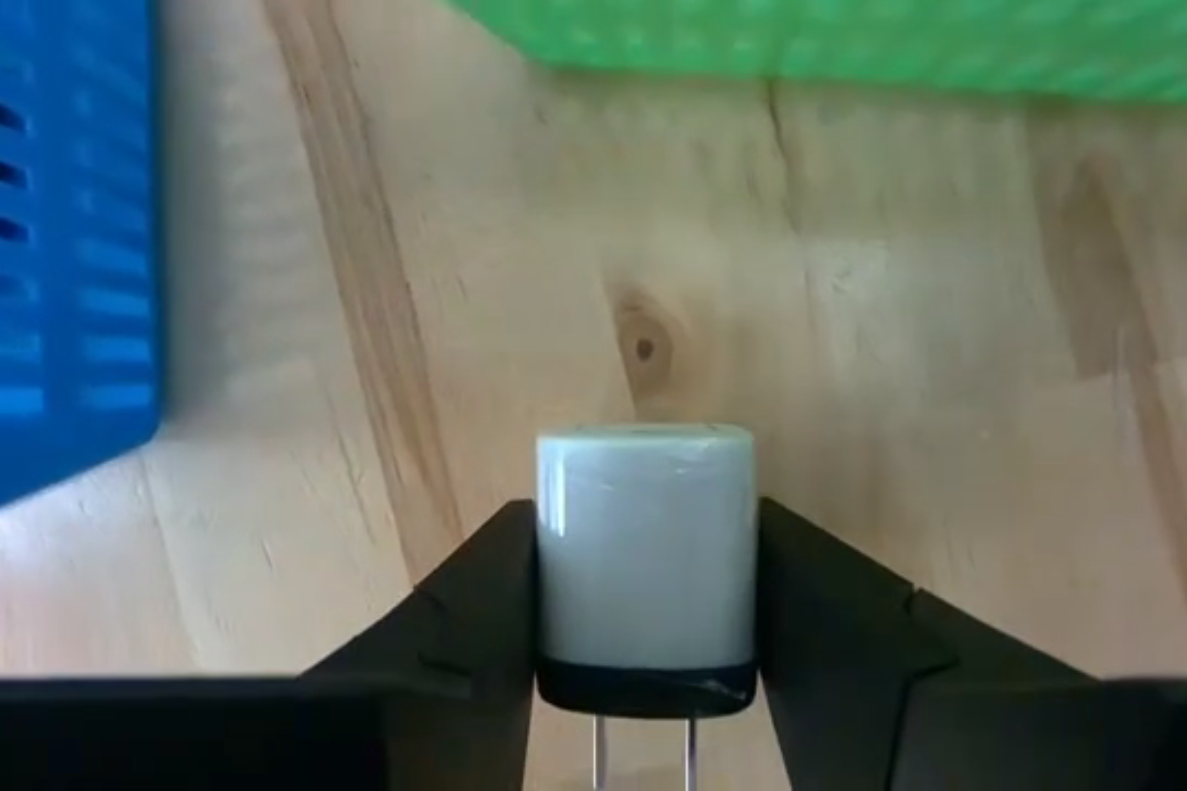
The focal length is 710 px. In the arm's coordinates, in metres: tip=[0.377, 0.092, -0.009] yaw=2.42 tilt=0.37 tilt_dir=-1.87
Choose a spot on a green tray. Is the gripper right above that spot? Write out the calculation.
Green tray: at (1174, 51)
Where the gripper would land: (648, 525)
Offset right in the picture ≈ 0.063 m
Offset up in the picture ≈ 0.060 m
Picture right, in the arm's axes = (cos(yaw), sin(yaw)) = (cos(2.42), sin(2.42)) = (-0.751, 0.661)
Picture up, in the arm's axes = (-sin(yaw), cos(yaw)) = (-0.661, -0.751)
Move = offset right * picture right + offset up * picture up = 0.063 * (-0.751, 0.661) + 0.060 * (-0.661, -0.751) = (-0.087, -0.003) m
New position = tip + move = (0.377, 0.092) + (-0.087, -0.003) = (0.290, 0.089) m
Distance to move = sqrt((-0.087)^2 + (-0.003)^2) = 0.087 m
Lined up (within 0.02 m)? 0.087 >= 0.02, so no
